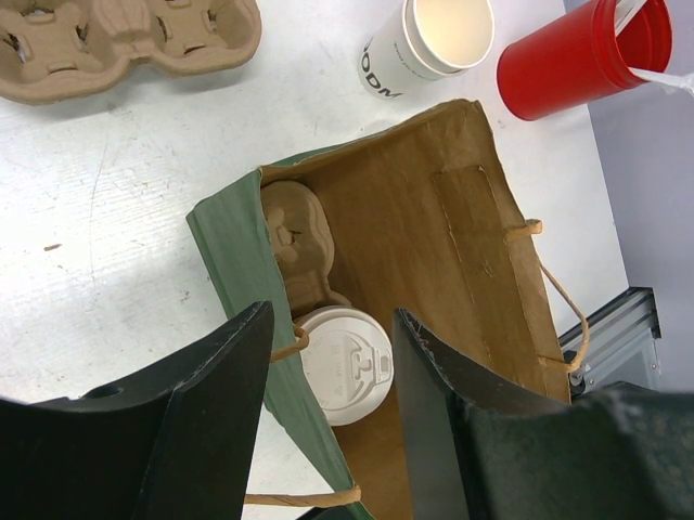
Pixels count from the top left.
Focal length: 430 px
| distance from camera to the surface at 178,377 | 8 centimetres |
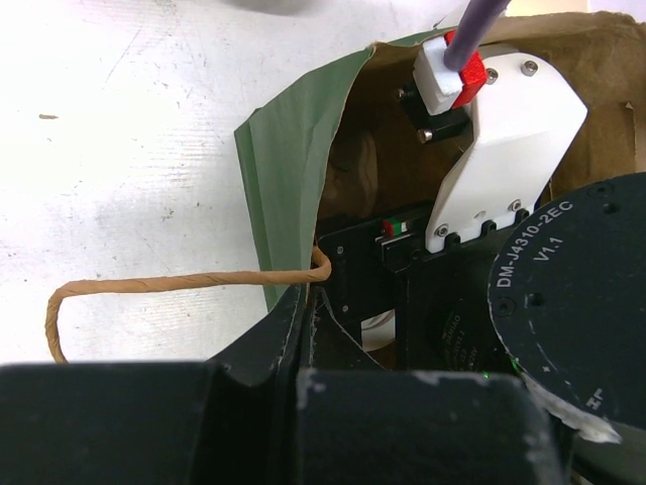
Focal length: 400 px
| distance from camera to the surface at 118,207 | 33 centimetres |
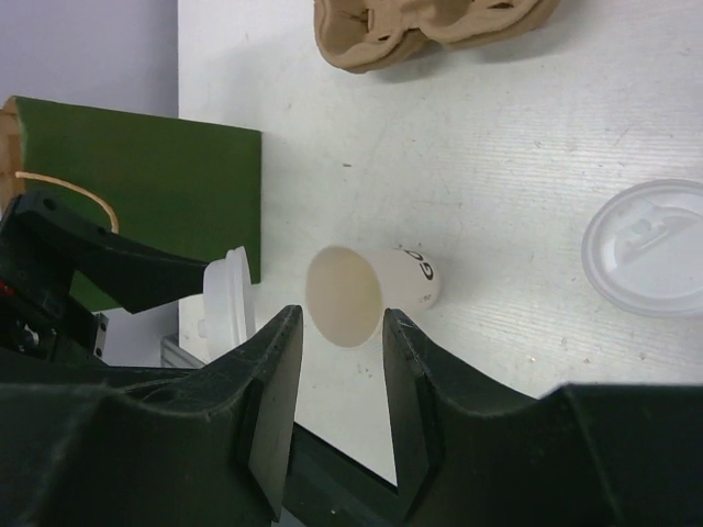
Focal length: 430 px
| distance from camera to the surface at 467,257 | 40 centimetres |
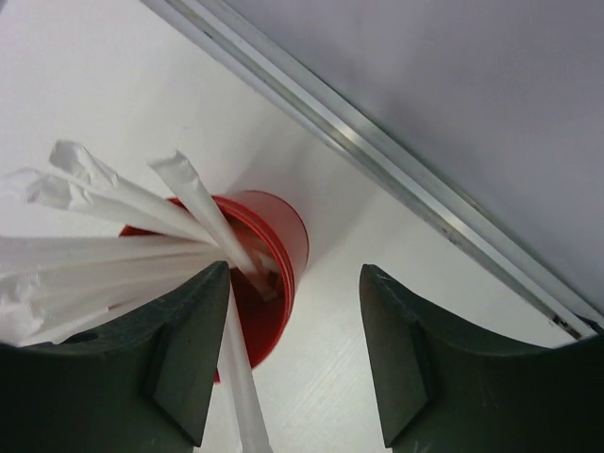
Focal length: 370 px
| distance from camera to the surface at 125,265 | 19 centimetres |
